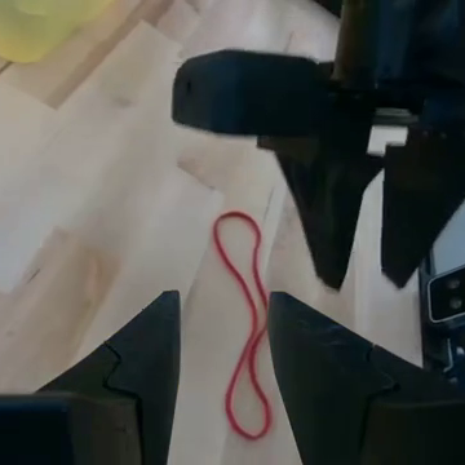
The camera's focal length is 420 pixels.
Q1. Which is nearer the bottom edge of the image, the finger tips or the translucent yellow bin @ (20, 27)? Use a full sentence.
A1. The finger tips are nearer the bottom of the image than the translucent yellow bin @ (20, 27).

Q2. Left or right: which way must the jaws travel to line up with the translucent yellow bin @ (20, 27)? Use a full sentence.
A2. With the gripper as reference, the translucent yellow bin sits to the left.

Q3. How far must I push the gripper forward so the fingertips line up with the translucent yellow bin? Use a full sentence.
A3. Along the gripper's pointing direction, the translucent yellow bin lies ahead of the fingertips by 19.2 cm.

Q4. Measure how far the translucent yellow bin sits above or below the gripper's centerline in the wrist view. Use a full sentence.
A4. From the hand camera's perspective, the translucent yellow bin is offset from the gripper centerline by 8.9 cm up.

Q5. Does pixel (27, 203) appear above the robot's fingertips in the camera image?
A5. Yes.

